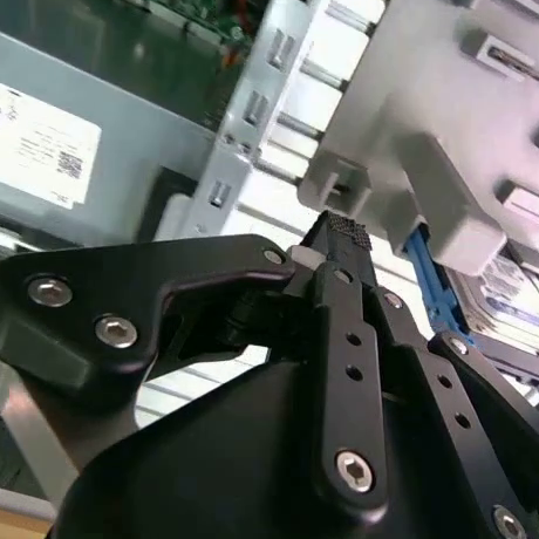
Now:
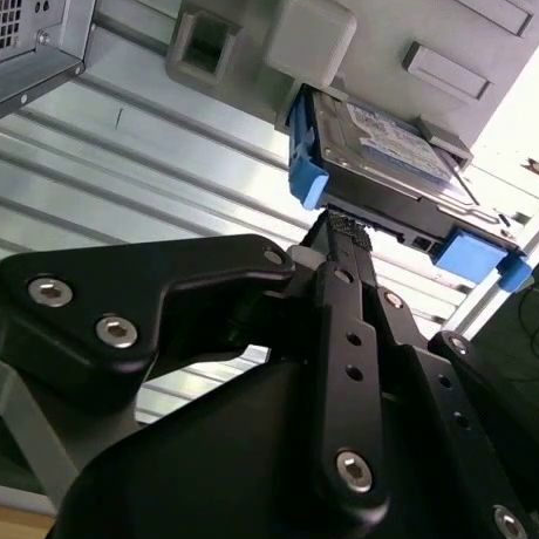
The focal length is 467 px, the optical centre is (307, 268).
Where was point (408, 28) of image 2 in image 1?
[503, 169]
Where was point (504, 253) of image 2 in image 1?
out of view
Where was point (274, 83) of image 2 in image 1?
[387, 209]
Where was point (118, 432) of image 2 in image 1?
on the gripper
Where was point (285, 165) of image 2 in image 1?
[385, 268]
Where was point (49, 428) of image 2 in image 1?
on the gripper
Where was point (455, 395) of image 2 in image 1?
on the gripper
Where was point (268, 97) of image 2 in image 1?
[380, 219]
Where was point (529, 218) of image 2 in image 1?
out of view
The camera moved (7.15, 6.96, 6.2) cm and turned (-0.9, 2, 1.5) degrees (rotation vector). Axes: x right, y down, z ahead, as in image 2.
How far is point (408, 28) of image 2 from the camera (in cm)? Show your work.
In image 1: (503, 169)
Lens distortion: small
Corrected for the turn = (503, 169) rotated by (0.9, -2, -1.5) degrees = (482, 158)
Parallax in y = 158 - 28 = 130 px
Pixels from centre = 158 - 268 = -110 px
Depth = (focal length * move down - pixels from centre * move ahead) / parallax = (467 * 6.96 - (-110) * 6.2) / 130 = (3250.32 - (-682)) / 130 = 3932.32 / 130 = 30.2 cm
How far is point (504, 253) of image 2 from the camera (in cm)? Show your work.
In image 1: out of view, so can't triangulate
Estimated depth ≈ 20.7 cm
